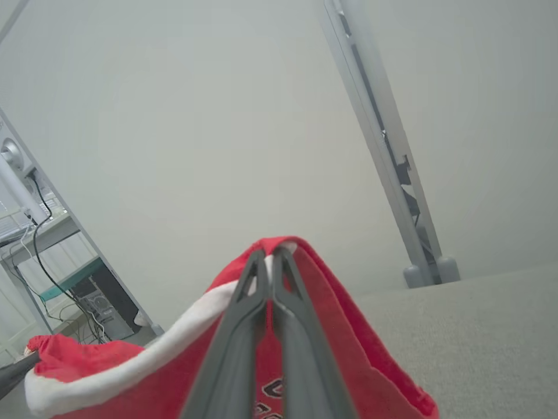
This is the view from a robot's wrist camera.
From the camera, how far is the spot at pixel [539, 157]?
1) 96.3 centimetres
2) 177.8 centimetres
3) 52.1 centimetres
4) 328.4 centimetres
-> 3
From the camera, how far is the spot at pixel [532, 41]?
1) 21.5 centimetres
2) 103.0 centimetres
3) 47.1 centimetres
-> 3
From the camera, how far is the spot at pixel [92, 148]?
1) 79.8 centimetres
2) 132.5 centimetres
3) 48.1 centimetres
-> 1
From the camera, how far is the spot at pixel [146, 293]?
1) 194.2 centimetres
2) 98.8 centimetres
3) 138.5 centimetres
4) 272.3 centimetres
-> 2
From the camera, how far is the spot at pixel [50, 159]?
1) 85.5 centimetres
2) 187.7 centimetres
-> 1
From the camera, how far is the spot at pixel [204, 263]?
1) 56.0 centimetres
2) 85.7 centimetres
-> 2
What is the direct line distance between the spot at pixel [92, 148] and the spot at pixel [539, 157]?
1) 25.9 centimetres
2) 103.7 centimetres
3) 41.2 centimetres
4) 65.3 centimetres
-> 2
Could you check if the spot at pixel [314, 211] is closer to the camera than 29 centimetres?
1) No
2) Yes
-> 1
